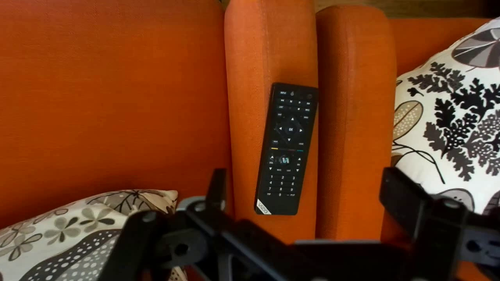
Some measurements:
In the real world, how wide is the remote? Answer in a sentence.
Answer:
The remote is roughly 5.7 cm across.
What is the maximum extent of the remote? Answer in a sentence.
Answer:
The length of the remote is about 16.0 cm.
What's the camera's distance to the remote? Answer in a sentence.
Answer:
Relative to the camera, the remote sits at a depth of 32.9 cm.
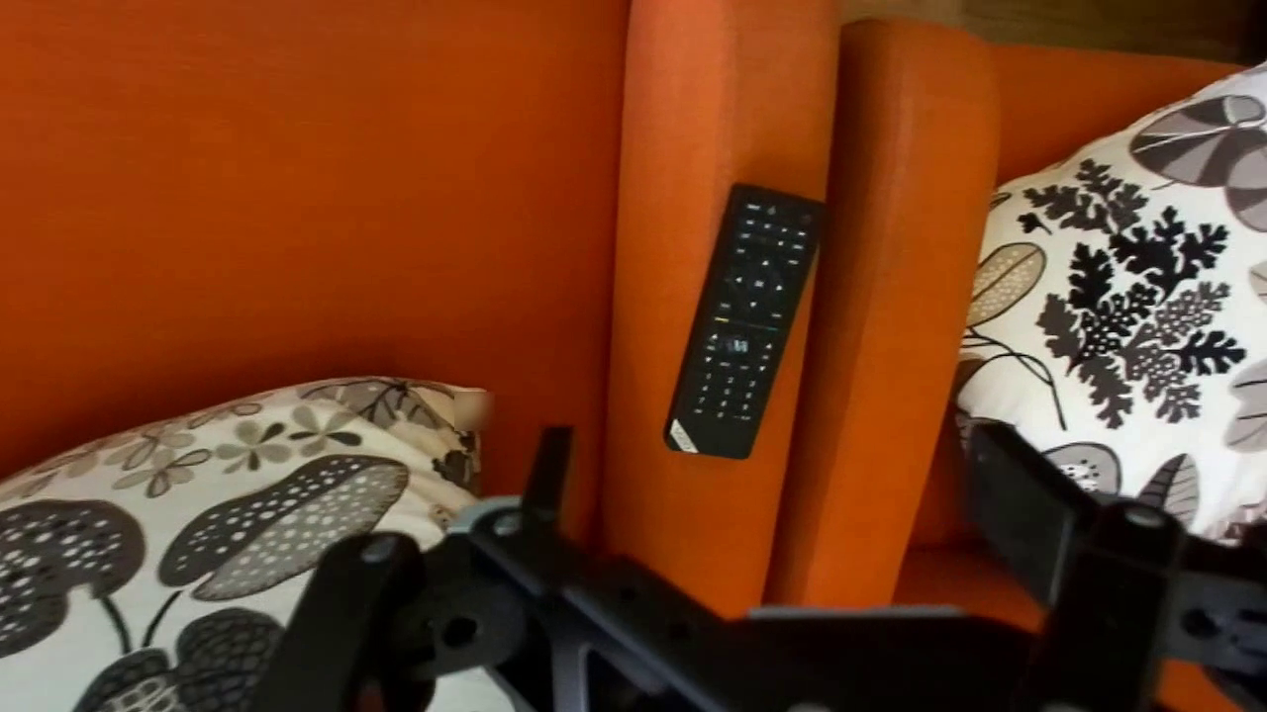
What's the camera's distance to the remote? Answer in a sentence.
Answer:
Relative to the camera, the remote sits at a depth of 40.2 cm.
